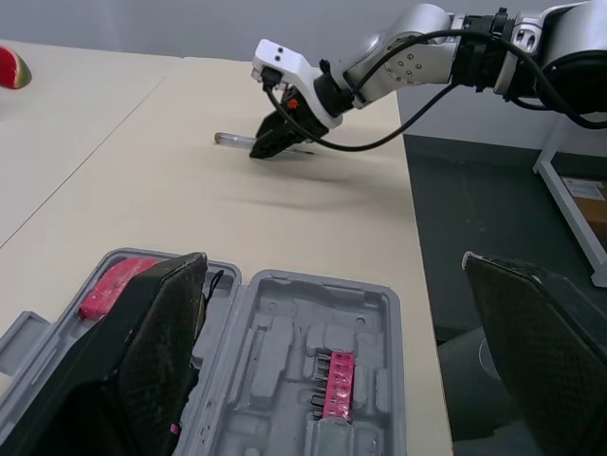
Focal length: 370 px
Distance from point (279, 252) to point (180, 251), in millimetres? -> It comes to 91 millimetres.
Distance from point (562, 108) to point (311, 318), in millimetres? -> It comes to 253 millimetres.
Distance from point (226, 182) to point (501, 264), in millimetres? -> It comes to 366 millimetres.
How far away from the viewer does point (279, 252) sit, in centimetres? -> The camera is 34.9 centimetres from point (279, 252).
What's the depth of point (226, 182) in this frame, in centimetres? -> About 42.1 centimetres from the camera.
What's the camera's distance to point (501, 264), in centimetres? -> Estimated at 8.6 centimetres.
